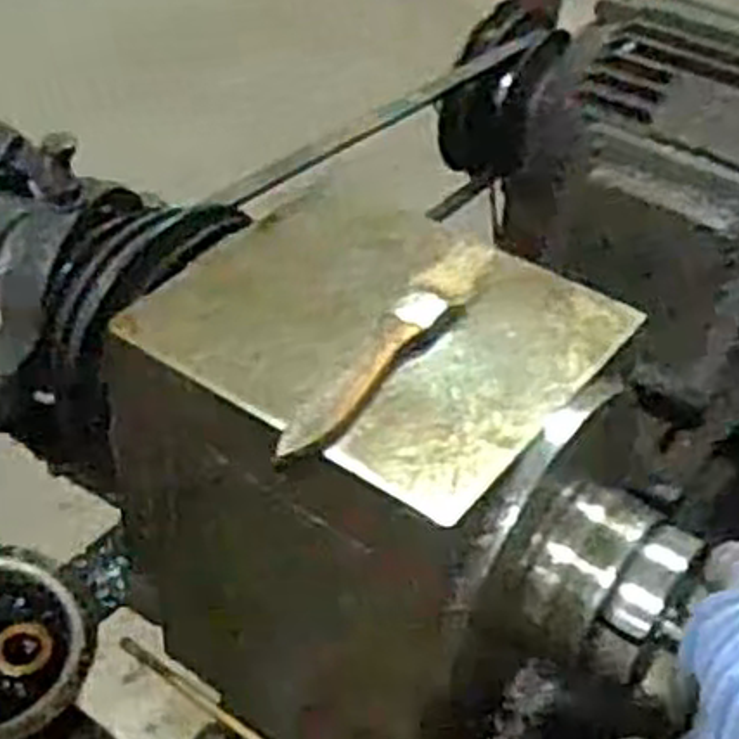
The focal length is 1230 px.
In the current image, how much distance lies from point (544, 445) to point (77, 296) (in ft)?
0.77

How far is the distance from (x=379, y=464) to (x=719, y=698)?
13.7 centimetres

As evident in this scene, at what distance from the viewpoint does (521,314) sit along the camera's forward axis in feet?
1.70

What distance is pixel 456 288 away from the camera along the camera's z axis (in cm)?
52.2

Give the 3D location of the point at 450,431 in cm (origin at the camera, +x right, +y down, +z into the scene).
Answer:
(3.0, 2.3, 46.7)

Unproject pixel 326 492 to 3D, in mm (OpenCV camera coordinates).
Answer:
(-16, 46, 465)

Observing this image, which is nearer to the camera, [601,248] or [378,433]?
[378,433]

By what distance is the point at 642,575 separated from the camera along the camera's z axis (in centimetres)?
48.8

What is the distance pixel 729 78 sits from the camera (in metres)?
0.74

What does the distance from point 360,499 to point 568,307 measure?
136 mm

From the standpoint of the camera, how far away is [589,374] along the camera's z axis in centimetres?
49.2

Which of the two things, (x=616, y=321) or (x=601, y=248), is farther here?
(x=601, y=248)

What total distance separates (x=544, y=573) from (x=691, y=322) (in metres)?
0.26

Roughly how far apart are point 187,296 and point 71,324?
88 mm

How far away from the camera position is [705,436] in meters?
0.77

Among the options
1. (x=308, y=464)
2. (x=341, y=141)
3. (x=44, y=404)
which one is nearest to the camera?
(x=308, y=464)

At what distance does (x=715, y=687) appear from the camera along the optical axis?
40.0 cm

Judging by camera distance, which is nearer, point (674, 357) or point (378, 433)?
point (378, 433)

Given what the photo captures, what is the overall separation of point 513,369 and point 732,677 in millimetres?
149

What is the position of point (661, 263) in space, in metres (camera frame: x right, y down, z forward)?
(0.163, -0.059, 0.694)

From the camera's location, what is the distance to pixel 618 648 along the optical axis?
480 millimetres

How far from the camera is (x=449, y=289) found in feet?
1.71

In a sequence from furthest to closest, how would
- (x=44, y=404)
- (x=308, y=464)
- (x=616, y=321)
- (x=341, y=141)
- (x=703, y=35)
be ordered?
1. (x=703, y=35)
2. (x=341, y=141)
3. (x=44, y=404)
4. (x=616, y=321)
5. (x=308, y=464)
